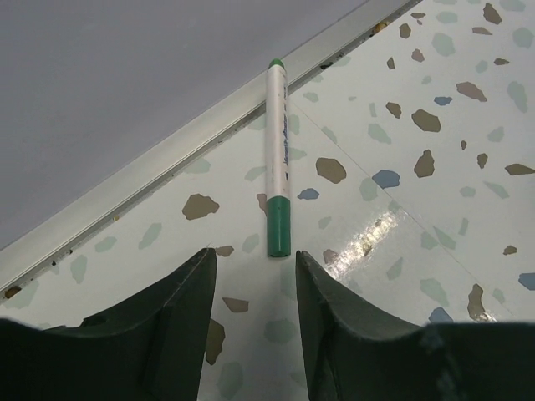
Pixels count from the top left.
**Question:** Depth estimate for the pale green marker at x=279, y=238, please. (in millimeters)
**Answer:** 168 mm

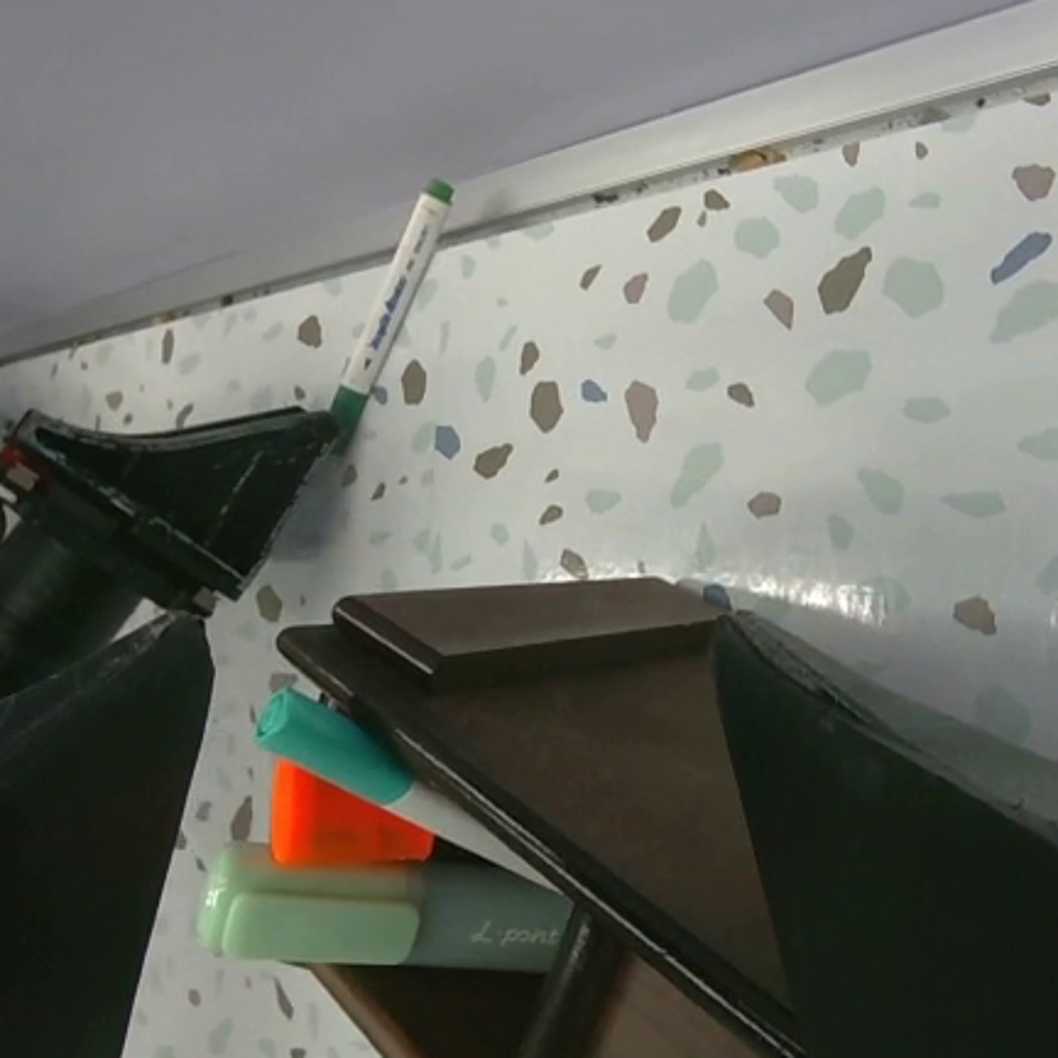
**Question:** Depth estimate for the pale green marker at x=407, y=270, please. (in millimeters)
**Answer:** 397 mm

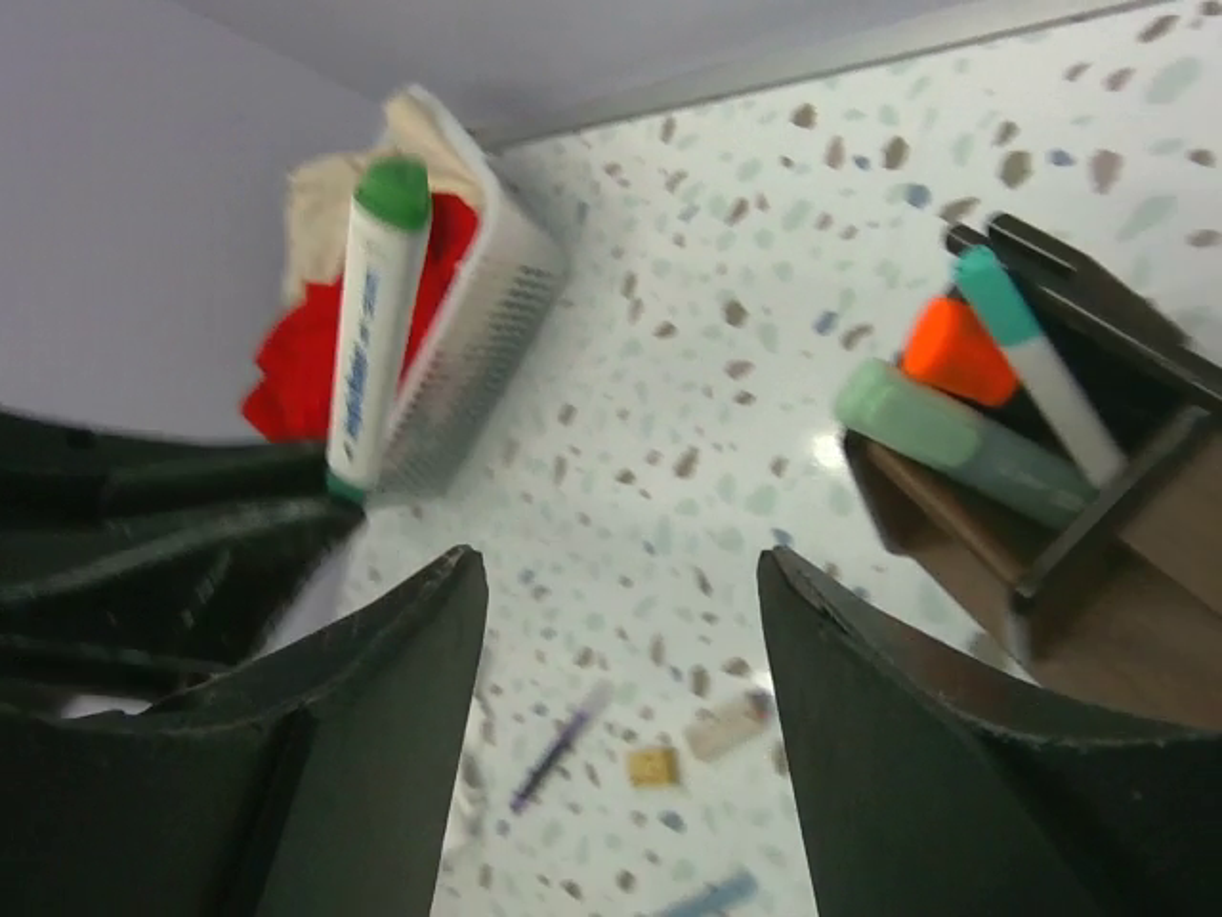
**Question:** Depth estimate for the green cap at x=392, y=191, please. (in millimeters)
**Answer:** 122 mm

